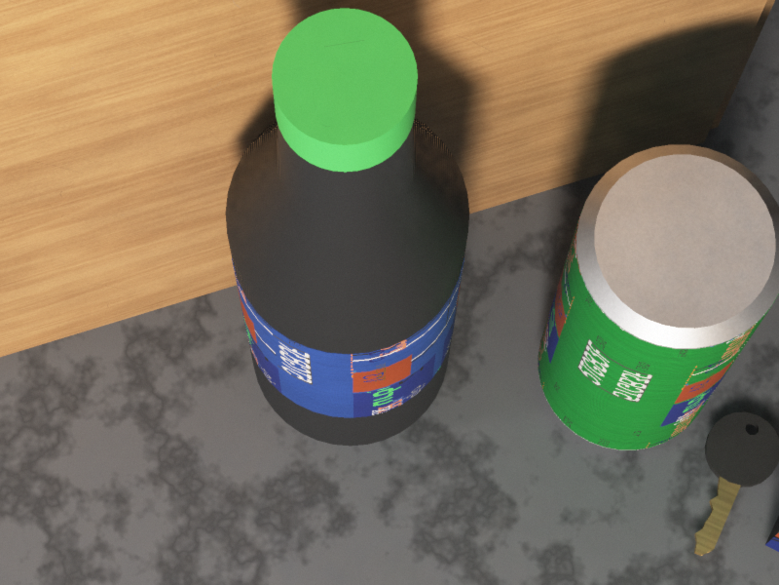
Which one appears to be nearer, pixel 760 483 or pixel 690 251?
pixel 690 251

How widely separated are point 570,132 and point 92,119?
175 millimetres

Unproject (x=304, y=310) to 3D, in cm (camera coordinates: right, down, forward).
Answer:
(-2.0, 0.4, 53.4)

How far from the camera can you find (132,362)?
677mm

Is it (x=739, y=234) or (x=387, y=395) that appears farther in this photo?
(x=387, y=395)

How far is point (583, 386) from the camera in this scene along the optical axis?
617 mm

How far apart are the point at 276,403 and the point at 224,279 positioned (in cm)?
4.3

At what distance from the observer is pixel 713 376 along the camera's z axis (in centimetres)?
59.2

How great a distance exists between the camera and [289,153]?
47.8 centimetres

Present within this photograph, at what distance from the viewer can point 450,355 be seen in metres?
0.679

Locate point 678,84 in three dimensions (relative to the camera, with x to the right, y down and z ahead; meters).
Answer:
(0.082, -0.059, 0.633)

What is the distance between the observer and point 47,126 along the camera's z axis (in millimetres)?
513

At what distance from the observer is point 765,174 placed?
2.282ft

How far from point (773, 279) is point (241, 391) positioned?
192 millimetres

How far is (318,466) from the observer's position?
669mm

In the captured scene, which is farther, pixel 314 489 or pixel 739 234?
pixel 314 489

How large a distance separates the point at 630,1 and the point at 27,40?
166 millimetres
